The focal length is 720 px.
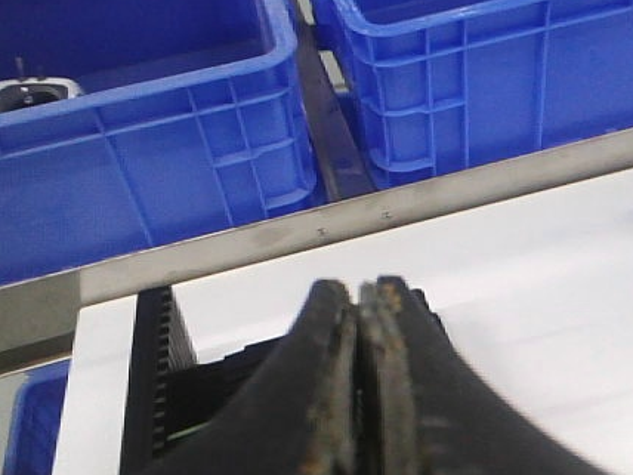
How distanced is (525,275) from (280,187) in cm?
20.1

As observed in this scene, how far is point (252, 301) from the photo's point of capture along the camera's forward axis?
570mm

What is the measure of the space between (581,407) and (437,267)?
157 mm

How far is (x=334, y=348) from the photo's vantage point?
0.327 ft

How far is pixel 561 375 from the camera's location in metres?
0.463

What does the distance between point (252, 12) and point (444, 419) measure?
75.0 centimetres

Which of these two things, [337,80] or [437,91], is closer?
[437,91]

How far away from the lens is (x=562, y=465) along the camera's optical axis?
6.9cm

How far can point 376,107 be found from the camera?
21.85 inches

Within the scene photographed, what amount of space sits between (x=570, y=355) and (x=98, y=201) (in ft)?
1.151

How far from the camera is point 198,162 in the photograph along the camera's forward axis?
54.2cm

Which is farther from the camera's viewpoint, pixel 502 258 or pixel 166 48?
pixel 166 48

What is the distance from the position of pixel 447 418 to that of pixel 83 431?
46.6 centimetres

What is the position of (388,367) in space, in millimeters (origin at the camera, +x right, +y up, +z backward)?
(9, -17, -97)

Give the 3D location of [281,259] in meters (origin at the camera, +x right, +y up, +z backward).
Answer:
(-0.028, -0.018, -0.603)

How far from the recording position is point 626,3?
20.34 inches

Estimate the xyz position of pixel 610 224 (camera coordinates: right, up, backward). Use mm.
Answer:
(231, 10, -563)

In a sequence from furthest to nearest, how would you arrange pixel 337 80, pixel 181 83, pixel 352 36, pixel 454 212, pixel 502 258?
1. pixel 337 80
2. pixel 454 212
3. pixel 502 258
4. pixel 352 36
5. pixel 181 83

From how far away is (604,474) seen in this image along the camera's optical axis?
67mm

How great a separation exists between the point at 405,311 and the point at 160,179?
46.1 cm

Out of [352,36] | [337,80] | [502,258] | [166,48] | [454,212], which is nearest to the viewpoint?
[352,36]

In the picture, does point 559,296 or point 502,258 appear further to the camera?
point 502,258

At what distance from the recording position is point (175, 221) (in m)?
0.581
